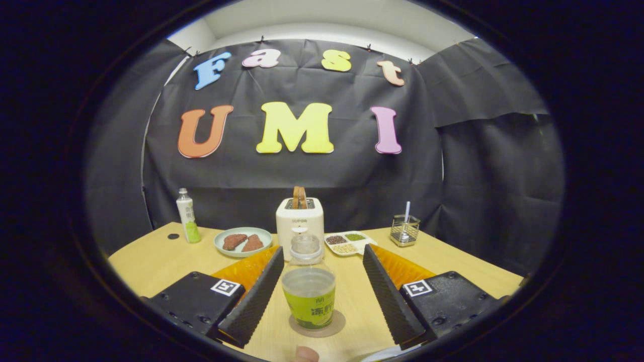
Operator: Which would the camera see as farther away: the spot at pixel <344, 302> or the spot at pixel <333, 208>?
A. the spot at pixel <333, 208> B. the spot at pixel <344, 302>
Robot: A.
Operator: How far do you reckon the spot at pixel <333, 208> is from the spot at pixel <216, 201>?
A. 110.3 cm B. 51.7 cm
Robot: B.
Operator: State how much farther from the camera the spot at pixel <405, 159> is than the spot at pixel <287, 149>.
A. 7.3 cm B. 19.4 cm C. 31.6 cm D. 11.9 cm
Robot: D.
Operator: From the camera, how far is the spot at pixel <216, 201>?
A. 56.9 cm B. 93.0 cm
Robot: A.
